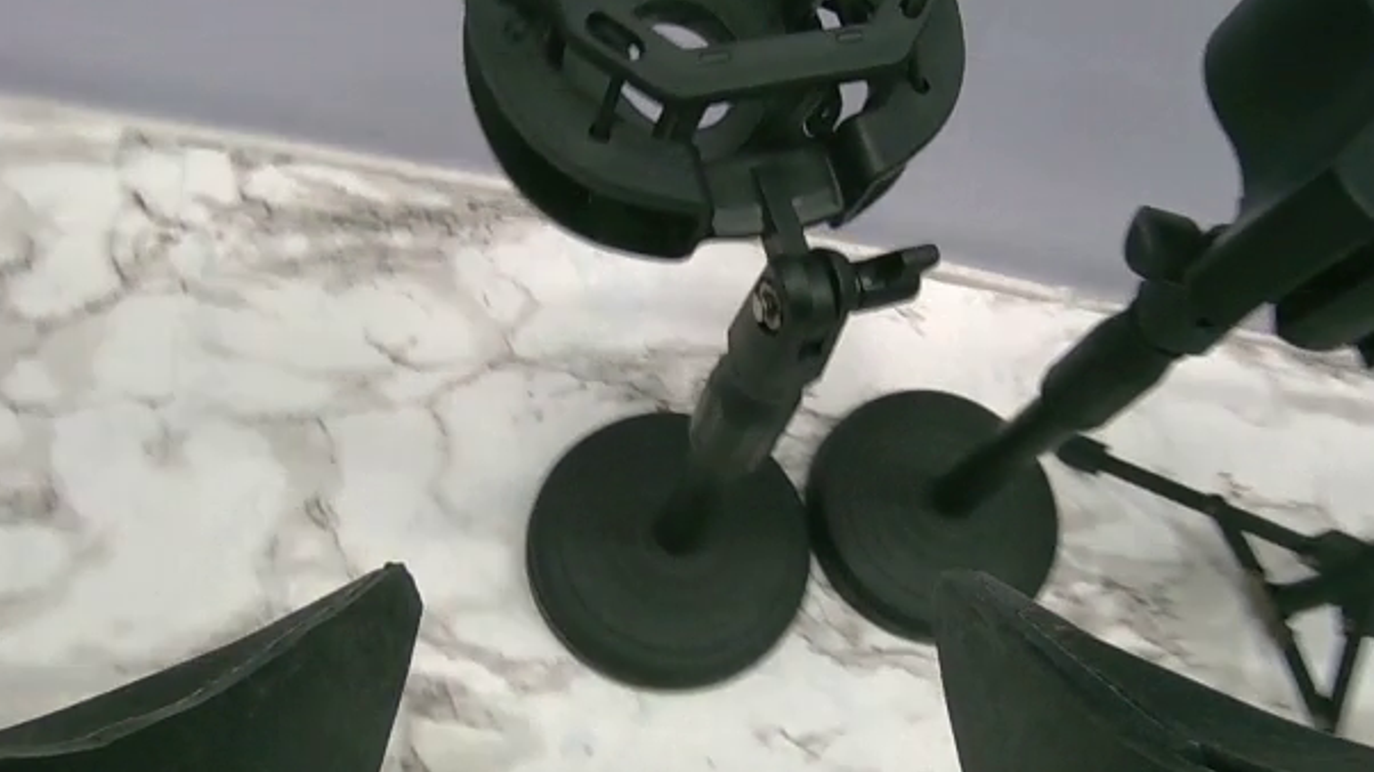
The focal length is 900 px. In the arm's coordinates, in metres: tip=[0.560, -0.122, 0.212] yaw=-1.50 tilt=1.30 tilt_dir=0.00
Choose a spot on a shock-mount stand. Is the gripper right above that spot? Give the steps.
Shock-mount stand: pixel (658, 147)
Going straight down, the gripper lands at: (575, 748)
Offset right in the image: about -0.008 m (measured in the arm's xy plane; from this camera angle, the point appears right of the landing spot)
Offset up in the image: about 0.084 m
Image right, in the arm's axes = (cos(yaw), sin(yaw)) = (cos(-1.50), sin(-1.50)) = (0.071, -0.997)
Image up, in the arm's axes = (-sin(yaw), cos(yaw)) = (0.997, 0.071)
Move = offset right * image right + offset up * image up = -0.008 * (0.071, -0.997) + 0.084 * (0.997, 0.071) = (0.083, 0.014) m
New position = tip + move = (0.560, -0.122) + (0.083, 0.014) = (0.643, -0.108) m
Distance to move = sqrt(0.083^2 + 0.014^2) = 0.084 m
Lined up (within 0.02 m)? 0.084 >= 0.02, so no
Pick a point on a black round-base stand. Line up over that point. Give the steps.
Black round-base stand: pixel (658, 615)
Going straight down, the gripper lands at: (575, 748)
Offset right in the image: about 0.026 m
Offset up in the image: about 0.045 m
Image right, in the arm's axes = (cos(yaw), sin(yaw)) = (cos(-1.50), sin(-1.50)) = (0.071, -0.997)
Image up, in the arm's axes = (-sin(yaw), cos(yaw)) = (0.997, 0.071)
Move = offset right * image right + offset up * image up = 0.026 * (0.071, -0.997) + 0.045 * (0.997, 0.071) = (0.047, -0.023) m
New position = tip + move = (0.560, -0.122) + (0.047, -0.023) = (0.607, -0.145) m
Distance to move = sqrt(0.047^2 + (-0.023)^2) = 0.052 m
Lined up to begin with (within 0.02 m)? 0.052 >= 0.02, so no
